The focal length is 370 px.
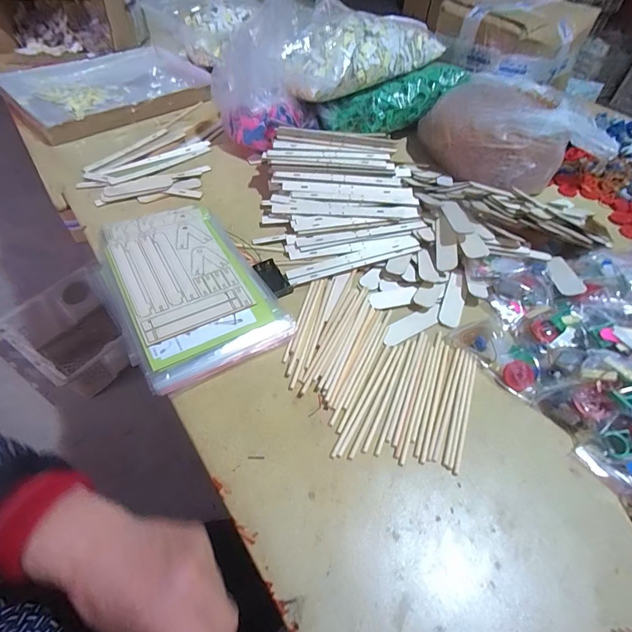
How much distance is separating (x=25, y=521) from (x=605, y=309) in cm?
59.0

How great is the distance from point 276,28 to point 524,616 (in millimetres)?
781

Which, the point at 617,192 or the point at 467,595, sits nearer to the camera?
the point at 467,595

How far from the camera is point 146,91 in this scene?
86.5 cm

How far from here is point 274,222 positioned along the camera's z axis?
1.831 feet

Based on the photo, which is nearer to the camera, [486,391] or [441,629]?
[441,629]

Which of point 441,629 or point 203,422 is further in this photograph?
point 203,422

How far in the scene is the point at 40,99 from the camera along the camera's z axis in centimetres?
76.2

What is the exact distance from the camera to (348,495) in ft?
1.10

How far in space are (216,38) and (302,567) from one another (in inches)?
37.77

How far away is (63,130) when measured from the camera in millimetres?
686

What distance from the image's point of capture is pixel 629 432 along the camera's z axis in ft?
1.19

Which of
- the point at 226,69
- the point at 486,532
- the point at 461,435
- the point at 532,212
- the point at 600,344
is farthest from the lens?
the point at 226,69

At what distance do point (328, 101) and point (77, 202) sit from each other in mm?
452

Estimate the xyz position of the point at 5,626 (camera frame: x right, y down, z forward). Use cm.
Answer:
(-28.0, 28.0, 32.7)

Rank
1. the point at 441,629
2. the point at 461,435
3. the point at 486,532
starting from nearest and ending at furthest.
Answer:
the point at 441,629 → the point at 486,532 → the point at 461,435

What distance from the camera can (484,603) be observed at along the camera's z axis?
0.29 meters

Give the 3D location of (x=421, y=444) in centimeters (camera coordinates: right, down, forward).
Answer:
(10.5, 12.9, 36.6)

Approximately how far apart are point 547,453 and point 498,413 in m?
0.06

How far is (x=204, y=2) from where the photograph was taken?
31.86 inches

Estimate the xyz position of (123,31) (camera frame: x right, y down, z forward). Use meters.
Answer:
(-0.500, -0.736, 0.945)

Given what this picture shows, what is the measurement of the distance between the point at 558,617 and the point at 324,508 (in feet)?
0.65

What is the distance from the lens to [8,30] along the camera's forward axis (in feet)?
3.01
